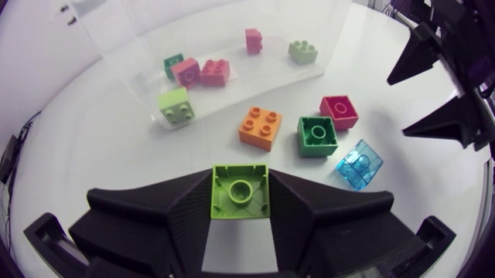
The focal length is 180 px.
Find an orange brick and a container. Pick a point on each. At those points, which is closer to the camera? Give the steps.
Orange brick: at (260, 124), depth ≈ 15.7 cm
Container: at (143, 31), depth ≈ 8.9 cm
Comparison: 8.9 < 15.7
Answer: container
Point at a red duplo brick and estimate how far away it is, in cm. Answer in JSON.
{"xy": [215, 72], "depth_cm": 14.7}
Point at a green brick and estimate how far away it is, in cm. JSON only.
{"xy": [240, 184], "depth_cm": 9.2}
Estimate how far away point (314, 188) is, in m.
0.062
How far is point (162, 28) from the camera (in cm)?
9.5
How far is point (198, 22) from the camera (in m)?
0.103
